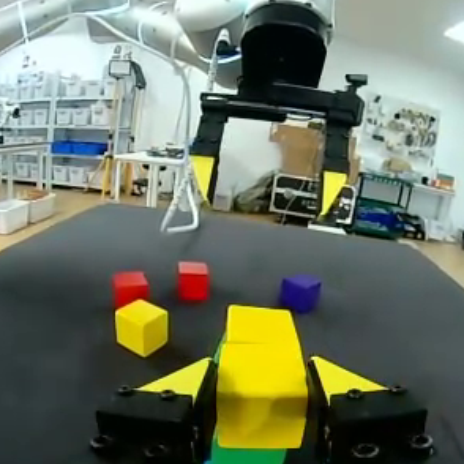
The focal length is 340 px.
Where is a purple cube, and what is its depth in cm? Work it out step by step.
Location: (300, 291)
Endpoints: (281, 288), (318, 298)
Apparent span = sqrt((318 - 281)**2 + (298 - 288)**2) = 38 px
Actual span ~ 4.0 cm
Depth = focal length * actual span / apparent span = 340 * 4.0 / 38 = 35.8 cm
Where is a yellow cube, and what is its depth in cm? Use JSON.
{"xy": [142, 322], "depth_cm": 22.5}
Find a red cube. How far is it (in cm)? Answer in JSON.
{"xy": [194, 276], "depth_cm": 32.6}
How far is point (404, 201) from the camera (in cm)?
429.7
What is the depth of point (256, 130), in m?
4.116
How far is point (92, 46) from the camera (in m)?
3.704
